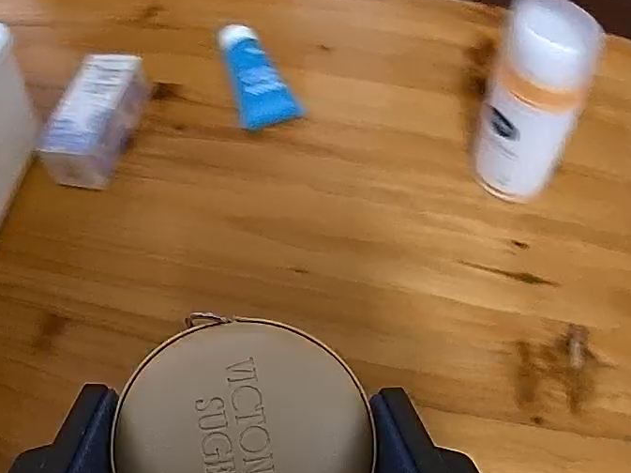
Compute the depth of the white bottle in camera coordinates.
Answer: 24.2 centimeters.
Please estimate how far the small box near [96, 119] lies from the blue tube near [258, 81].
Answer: 10.3 centimeters.
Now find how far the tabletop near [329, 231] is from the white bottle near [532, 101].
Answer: 12.5 centimeters.
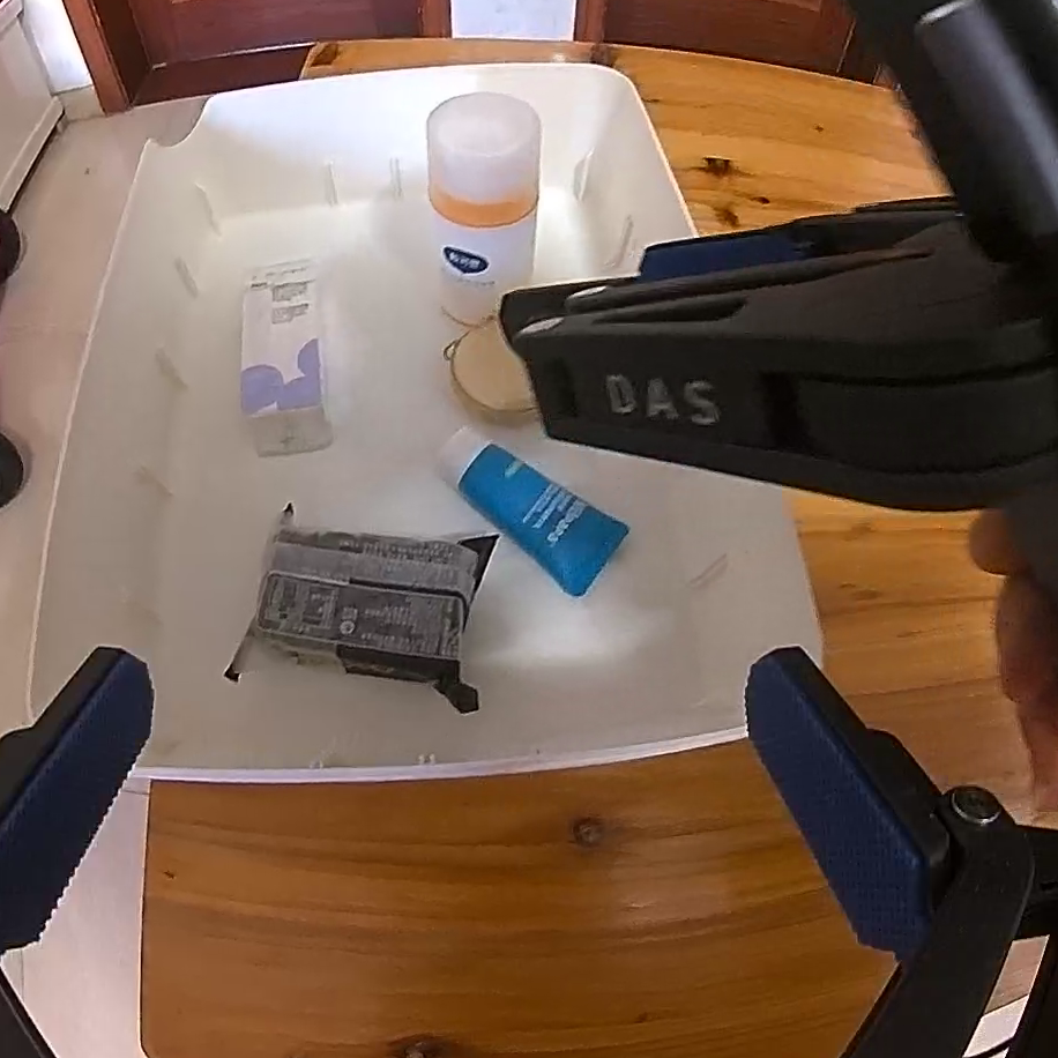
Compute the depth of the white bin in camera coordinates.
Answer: 32.4 centimeters.
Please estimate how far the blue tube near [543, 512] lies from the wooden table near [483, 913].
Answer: 15.9 centimeters.
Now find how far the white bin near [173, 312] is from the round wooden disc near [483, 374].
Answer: 15.3 centimeters.
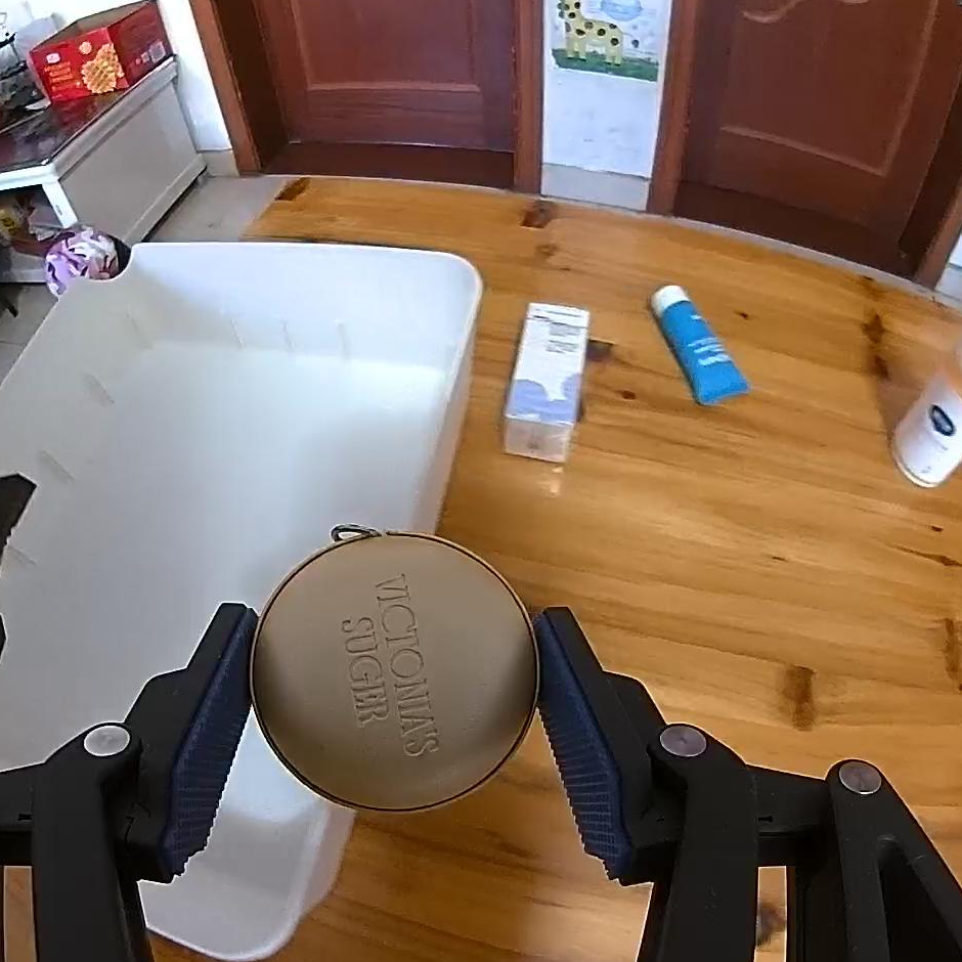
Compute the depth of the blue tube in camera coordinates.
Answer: 33.7 centimeters.
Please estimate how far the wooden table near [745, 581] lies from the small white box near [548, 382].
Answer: 14.5 centimeters.
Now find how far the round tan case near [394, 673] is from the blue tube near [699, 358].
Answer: 30.9 centimeters.
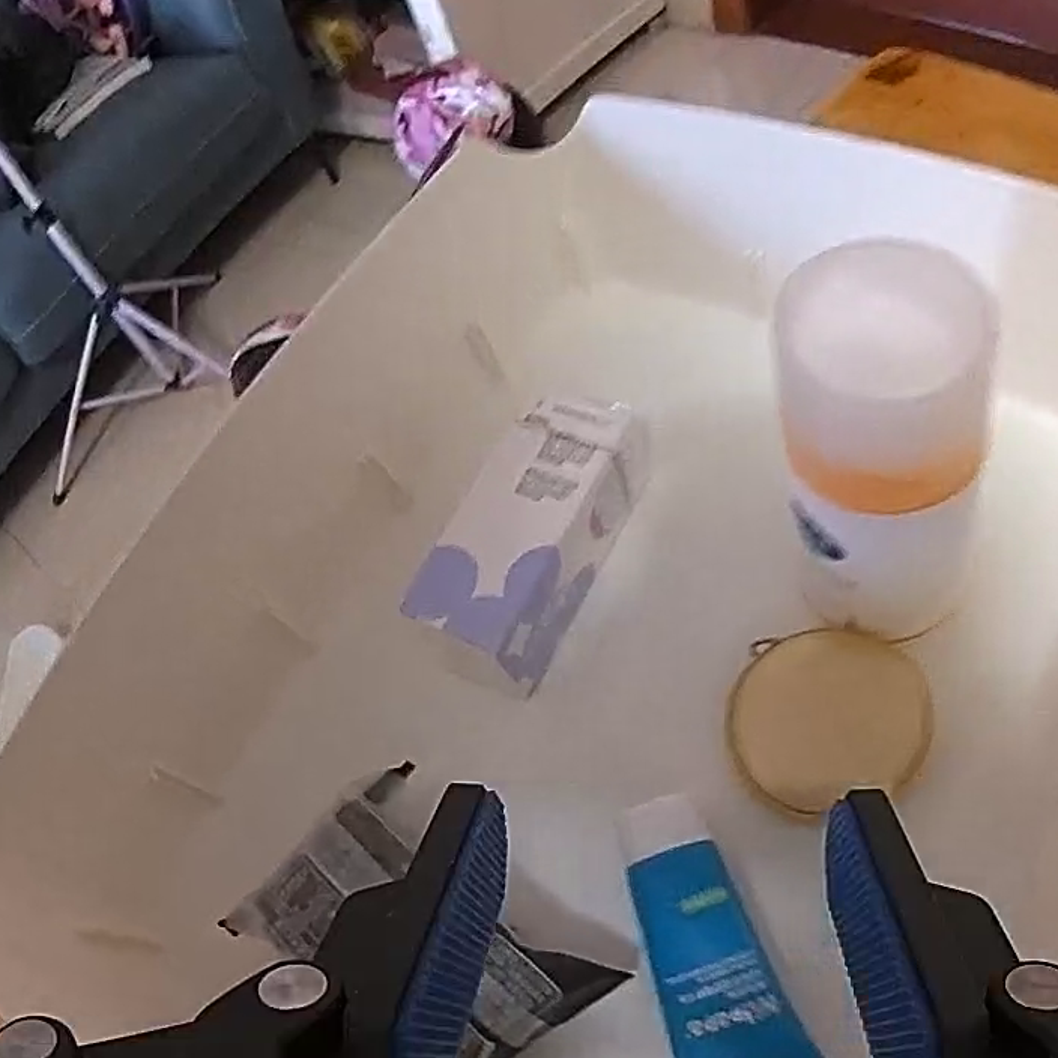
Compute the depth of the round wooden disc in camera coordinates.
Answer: 23.4 centimeters.
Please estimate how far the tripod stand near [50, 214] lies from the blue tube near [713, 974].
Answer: 129.2 centimeters.
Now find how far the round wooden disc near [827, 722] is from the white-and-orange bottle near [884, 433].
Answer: 8.8 centimeters.
